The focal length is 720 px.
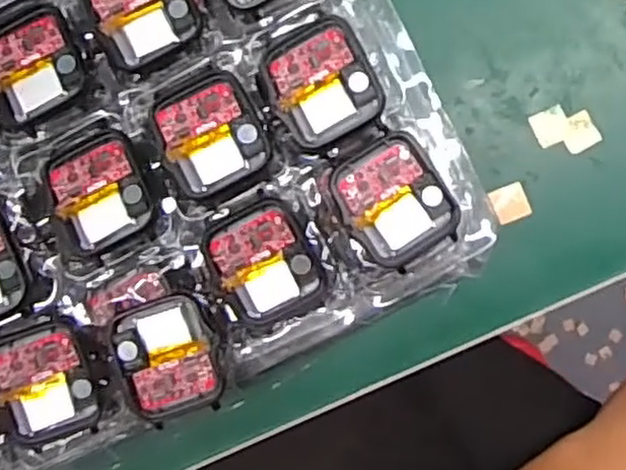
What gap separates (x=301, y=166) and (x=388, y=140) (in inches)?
1.30

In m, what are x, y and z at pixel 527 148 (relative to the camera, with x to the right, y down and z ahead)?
(0.095, -0.038, 0.320)

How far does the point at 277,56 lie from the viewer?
26.6 cm

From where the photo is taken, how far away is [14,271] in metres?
0.269

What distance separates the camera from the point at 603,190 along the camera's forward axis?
0.322 meters

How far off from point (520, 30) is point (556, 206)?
8.0 cm

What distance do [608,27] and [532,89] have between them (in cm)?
4.4

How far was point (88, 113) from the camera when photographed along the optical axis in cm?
27.3

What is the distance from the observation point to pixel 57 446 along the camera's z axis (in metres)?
0.281

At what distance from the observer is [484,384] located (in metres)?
0.459

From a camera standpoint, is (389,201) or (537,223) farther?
(537,223)

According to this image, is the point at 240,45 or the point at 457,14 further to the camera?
the point at 457,14

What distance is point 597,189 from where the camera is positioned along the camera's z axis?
1.058 ft

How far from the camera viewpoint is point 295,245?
267 mm

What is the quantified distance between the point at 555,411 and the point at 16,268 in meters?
0.360

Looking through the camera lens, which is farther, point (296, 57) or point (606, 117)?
point (606, 117)

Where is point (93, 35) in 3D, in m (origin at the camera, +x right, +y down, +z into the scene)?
(-0.083, -0.076, 0.271)

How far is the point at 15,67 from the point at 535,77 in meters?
0.217

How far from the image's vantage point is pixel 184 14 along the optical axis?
271mm

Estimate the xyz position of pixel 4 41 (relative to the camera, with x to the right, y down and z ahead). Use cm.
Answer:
(-11.7, -7.4, 27.2)
